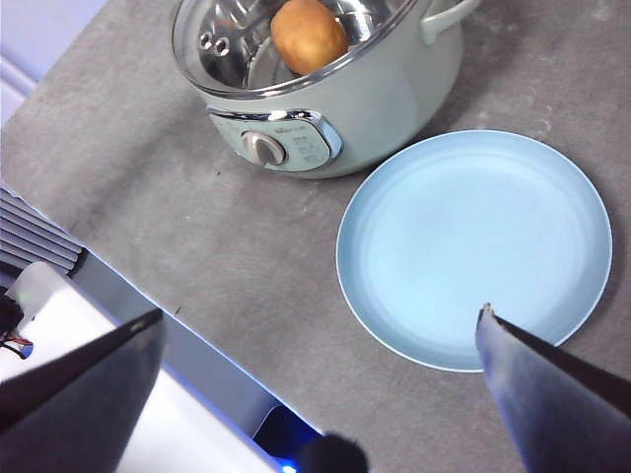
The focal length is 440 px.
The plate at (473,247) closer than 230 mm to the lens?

no

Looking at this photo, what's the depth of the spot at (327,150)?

36.2 cm

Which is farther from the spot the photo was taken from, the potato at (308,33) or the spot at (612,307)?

the potato at (308,33)

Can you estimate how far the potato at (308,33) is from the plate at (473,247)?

23.1 cm

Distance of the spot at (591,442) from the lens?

8.7 cm

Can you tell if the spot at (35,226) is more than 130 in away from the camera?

no

